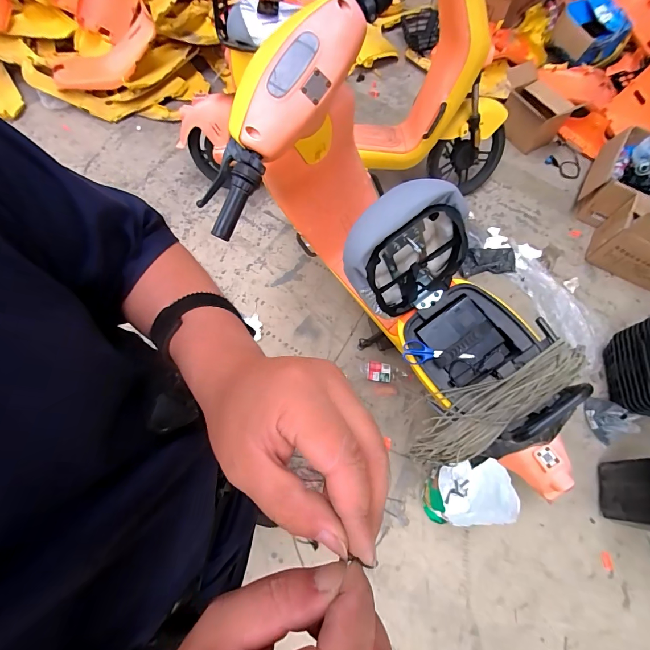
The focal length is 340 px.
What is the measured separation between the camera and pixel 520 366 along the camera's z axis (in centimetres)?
79.1

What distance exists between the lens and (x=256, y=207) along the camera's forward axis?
1.75 metres

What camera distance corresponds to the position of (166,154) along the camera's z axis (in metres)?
1.94

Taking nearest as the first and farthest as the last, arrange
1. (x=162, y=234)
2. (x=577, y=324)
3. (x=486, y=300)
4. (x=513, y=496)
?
(x=162, y=234), (x=486, y=300), (x=513, y=496), (x=577, y=324)

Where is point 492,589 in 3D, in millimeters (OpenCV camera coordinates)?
(566, 898, 1149)

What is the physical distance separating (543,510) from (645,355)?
0.66 meters

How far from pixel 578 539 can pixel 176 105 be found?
2.91 m

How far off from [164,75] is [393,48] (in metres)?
1.44

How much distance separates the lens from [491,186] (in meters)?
1.80

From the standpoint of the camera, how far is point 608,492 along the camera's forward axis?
119.9cm

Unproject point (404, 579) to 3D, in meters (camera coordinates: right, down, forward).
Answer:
(0.273, 0.875, 1.168)

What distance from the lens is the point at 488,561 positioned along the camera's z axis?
1.17 metres

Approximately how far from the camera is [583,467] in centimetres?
127.3

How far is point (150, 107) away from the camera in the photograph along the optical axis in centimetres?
205.1

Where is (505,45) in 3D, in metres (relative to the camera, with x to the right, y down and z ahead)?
(1.093, -1.693, 2.052)

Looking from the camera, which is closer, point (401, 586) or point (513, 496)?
point (513, 496)

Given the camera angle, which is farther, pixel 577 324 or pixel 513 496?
pixel 577 324

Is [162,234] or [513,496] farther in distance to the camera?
[513,496]

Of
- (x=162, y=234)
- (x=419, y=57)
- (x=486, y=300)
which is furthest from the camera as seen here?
(x=419, y=57)

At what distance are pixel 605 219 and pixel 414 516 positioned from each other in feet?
5.40

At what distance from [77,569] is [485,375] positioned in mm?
830

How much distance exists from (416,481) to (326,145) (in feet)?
3.80

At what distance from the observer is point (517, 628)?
1.11 meters
